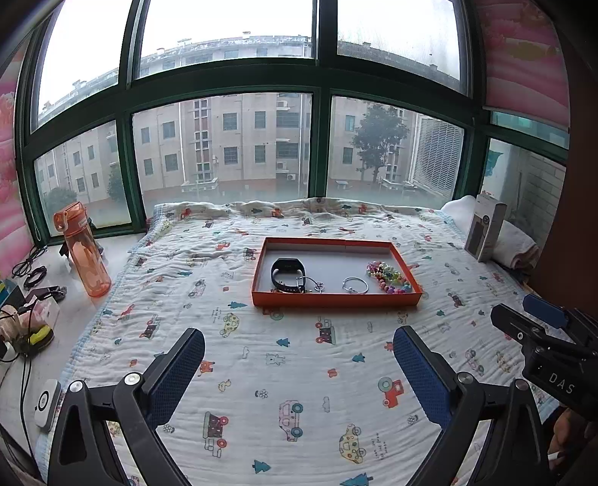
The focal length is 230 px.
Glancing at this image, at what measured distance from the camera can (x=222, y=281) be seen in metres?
0.43

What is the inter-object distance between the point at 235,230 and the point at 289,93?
1.400ft

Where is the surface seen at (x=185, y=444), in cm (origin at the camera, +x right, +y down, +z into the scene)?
(-12.6, 21.8, 16.1)

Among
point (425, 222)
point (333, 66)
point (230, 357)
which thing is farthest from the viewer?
point (425, 222)

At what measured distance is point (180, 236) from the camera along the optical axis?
57.8 cm

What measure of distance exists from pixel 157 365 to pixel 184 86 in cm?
69.2

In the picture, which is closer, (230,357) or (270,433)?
(270,433)

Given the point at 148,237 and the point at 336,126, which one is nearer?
the point at 148,237

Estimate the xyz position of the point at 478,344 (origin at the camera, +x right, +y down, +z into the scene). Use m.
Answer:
(0.308, 0.166, 0.283)

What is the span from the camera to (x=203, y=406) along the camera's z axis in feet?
0.69

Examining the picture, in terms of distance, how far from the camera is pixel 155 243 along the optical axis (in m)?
0.54

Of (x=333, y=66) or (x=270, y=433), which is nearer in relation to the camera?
(x=270, y=433)

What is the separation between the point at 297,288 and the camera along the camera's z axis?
39.6 centimetres

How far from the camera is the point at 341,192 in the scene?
756 mm

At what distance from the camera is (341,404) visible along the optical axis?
0.23 m

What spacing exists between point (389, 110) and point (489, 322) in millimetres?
665

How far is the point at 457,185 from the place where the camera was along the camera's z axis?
78.2cm

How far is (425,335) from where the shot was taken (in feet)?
1.04

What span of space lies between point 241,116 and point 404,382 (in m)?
0.72

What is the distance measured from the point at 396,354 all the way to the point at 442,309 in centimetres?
35.2

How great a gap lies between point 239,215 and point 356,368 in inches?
21.26

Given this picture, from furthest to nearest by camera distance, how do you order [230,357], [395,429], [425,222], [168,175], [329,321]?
[425,222] > [168,175] > [329,321] > [230,357] > [395,429]

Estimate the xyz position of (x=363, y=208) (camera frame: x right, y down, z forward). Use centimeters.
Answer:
(20.9, -11.2, 73.6)
